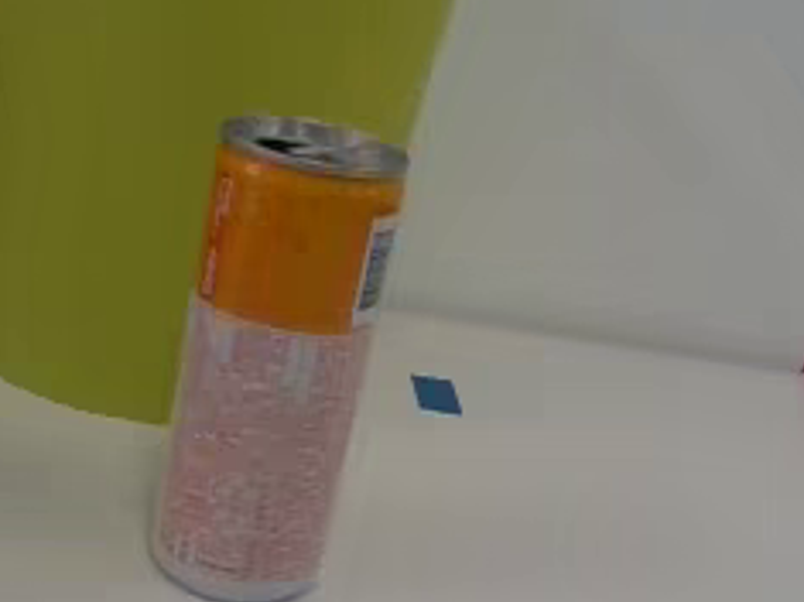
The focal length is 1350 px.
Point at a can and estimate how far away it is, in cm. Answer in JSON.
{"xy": [275, 364], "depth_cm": 35.9}
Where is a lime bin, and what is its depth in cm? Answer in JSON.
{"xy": [203, 46], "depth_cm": 42.7}
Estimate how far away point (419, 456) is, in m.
0.516
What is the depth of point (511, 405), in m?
0.581
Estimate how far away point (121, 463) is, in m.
0.464
